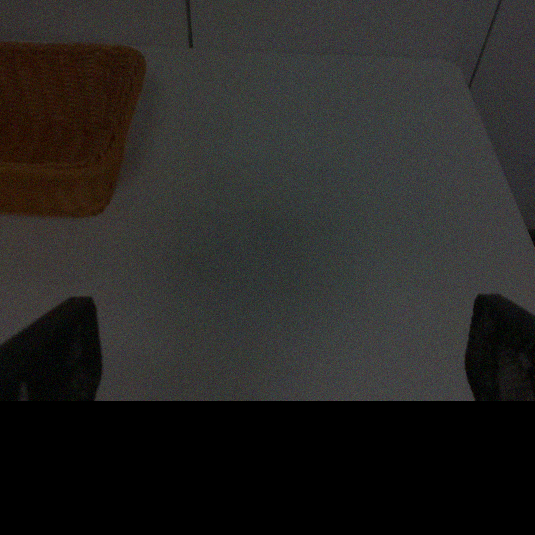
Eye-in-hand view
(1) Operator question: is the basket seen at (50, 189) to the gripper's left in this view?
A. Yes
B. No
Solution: A
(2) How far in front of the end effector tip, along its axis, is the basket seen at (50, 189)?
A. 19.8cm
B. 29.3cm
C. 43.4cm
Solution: B
